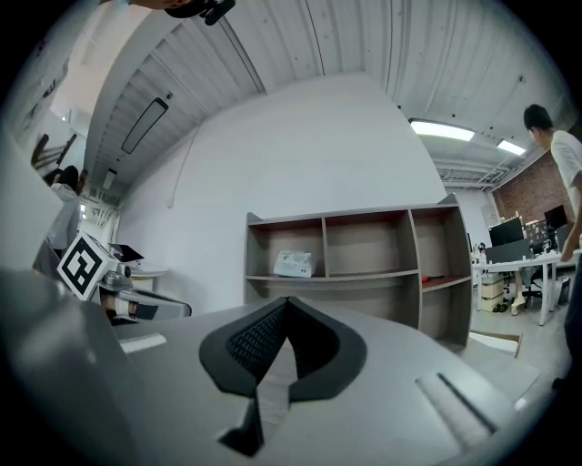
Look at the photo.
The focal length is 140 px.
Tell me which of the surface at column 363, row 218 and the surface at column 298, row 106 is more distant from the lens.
the surface at column 298, row 106

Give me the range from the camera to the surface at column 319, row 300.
52.2 cm

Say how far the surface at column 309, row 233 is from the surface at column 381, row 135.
71.5 cm

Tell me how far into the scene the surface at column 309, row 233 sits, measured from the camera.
60.2 cm

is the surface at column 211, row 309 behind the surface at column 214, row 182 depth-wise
no

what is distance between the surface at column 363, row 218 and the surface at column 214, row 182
96.7 cm

